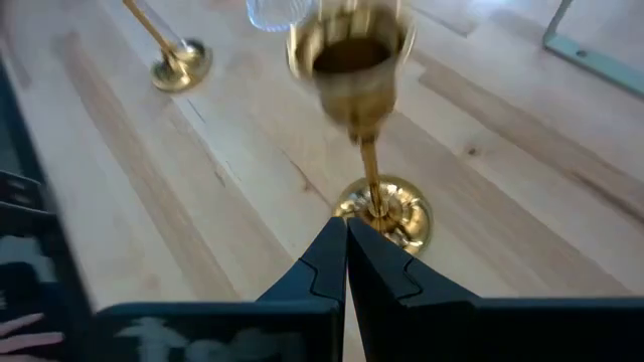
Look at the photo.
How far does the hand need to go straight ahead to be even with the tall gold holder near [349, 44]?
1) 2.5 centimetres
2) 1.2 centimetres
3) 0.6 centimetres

1

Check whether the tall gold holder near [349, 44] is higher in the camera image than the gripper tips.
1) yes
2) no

1

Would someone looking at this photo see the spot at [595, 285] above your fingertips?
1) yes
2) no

2

